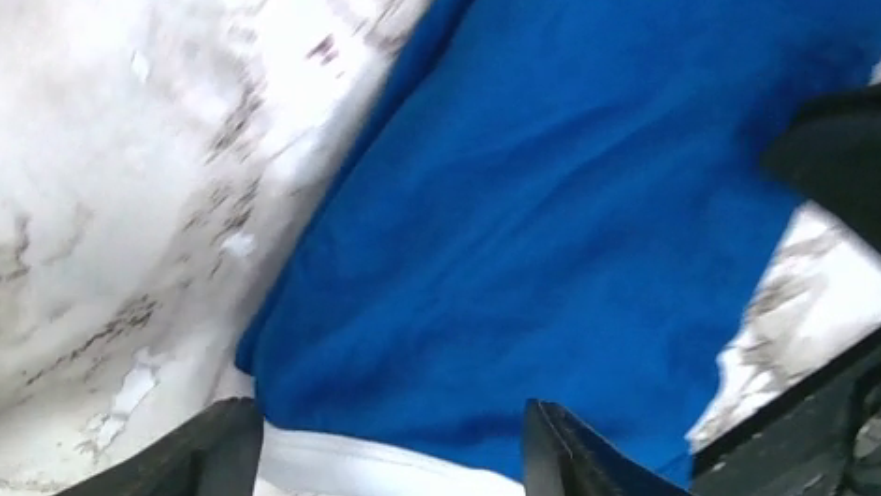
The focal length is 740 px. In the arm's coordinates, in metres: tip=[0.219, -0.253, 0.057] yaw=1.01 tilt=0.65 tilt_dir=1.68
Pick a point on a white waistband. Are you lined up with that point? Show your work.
White waistband: at (300, 461)
Where the gripper would land if it went straight down: (318, 346)
Offset right in the picture ≈ -0.008 m
Offset up in the picture ≈ -0.031 m
Picture right, in the arm's axes = (cos(yaw), sin(yaw)) = (cos(1.01), sin(1.01)) = (0.532, 0.847)
Picture up, in the arm's axes = (-sin(yaw), cos(yaw)) = (-0.847, 0.532)
Move = offset right × picture right + offset up × picture up = -0.008 × (0.532, 0.847) + (-0.031) × (-0.847, 0.532) = (0.022, -0.023) m
Target = tip + move = (0.219, -0.253) + (0.022, -0.023) = (0.241, -0.276) m
Distance to move = √(0.022² + (-0.023)²) = 0.032 m
Lined up (within 0.02 m)? 0.032 ≥ 0.02, so no
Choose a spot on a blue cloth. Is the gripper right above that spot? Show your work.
Blue cloth: at (550, 221)
Where the gripper would land if it went straight down: (318, 346)
Offset right in the picture ≈ 0.071 m
Offset up in the picture ≈ 0.017 m
Picture right, in the arm's axes = (cos(yaw), sin(yaw)) = (cos(1.01), sin(1.01)) = (0.532, 0.847)
Picture up, in the arm's axes = (-sin(yaw), cos(yaw)) = (-0.847, 0.532)
Move = offset right × picture right + offset up × picture up = 0.071 × (0.532, 0.847) + 0.017 × (-0.847, 0.532) = (0.023, 0.069) m
Target = tip + move = (0.219, -0.253) + (0.023, 0.069) = (0.242, -0.184) m
Distance to move = √(0.023² + 0.069²) = 0.073 m
Lined up (within 0.02 m)? 0.073 ≥ 0.02, so no
